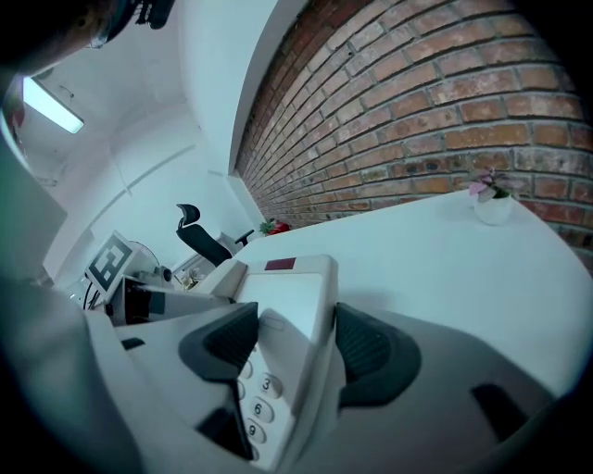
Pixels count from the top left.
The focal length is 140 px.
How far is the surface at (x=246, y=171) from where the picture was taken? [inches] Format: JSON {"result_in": 60.5}
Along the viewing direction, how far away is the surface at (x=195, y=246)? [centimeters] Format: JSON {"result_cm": 88.3}
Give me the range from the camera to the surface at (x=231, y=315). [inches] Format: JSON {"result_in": 2.8}
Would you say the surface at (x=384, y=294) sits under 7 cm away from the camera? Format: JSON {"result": false}
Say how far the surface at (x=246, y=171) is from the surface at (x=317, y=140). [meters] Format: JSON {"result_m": 1.266}
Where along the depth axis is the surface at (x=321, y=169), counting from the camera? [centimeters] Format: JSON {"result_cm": 63.1}
